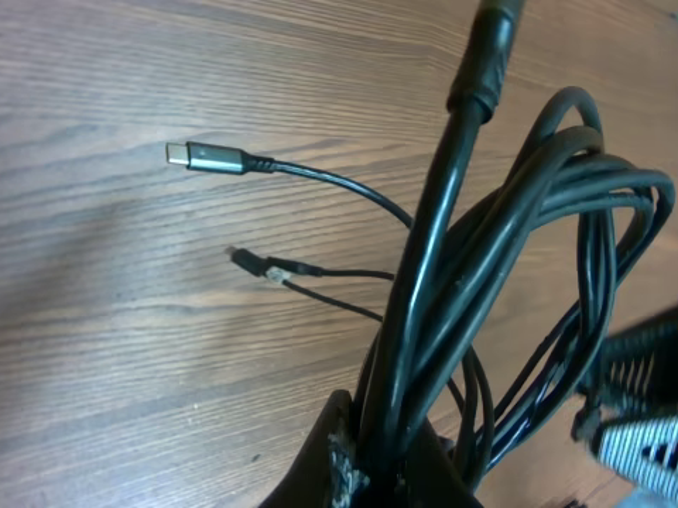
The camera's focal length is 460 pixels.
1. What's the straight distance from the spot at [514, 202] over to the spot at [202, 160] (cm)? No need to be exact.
Somewhere around 30cm.
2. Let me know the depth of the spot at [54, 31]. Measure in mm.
Roughly 304mm from the viewpoint.
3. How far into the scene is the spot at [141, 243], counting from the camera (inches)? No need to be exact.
Estimated at 13in.
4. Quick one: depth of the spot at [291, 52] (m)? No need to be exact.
About 0.38m.
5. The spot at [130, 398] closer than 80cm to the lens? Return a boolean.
True
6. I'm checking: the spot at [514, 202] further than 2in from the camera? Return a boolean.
True
